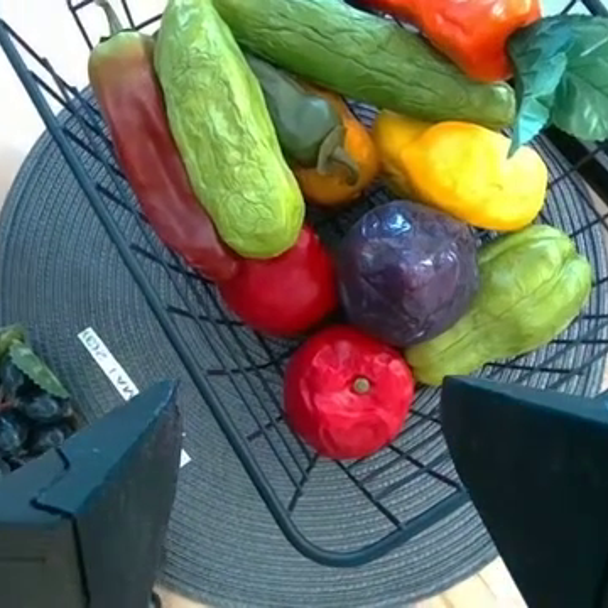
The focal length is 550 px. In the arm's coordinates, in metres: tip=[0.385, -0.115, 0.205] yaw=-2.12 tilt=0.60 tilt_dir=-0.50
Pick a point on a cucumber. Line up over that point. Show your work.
Cucumber: at (342, 48)
Spot straight below the gripper: (298, 422)
Error right in the picture ≈ 0.023 m
Error up in the picture ≈ 0.178 m
Picture right, in the arm's axes = (cos(yaw), sin(yaw)) = (cos(-2.12), sin(-2.12)) = (-0.522, -0.853)
Picture up, in the arm's axes = (-sin(yaw), cos(yaw)) = (0.853, -0.522)
Move = error right * picture right + error up * picture up = 0.023 * (-0.522, -0.853) + 0.178 * (0.853, -0.522) = (0.140, -0.113) m
Target = tip + move = (0.385, -0.115) + (0.140, -0.113) = (0.525, -0.228) m
Distance to move = sqrt(0.140^2 + (-0.113)^2) = 0.180 m
Lined up before moving (within 0.02 m)? 0.180 >= 0.02, so no
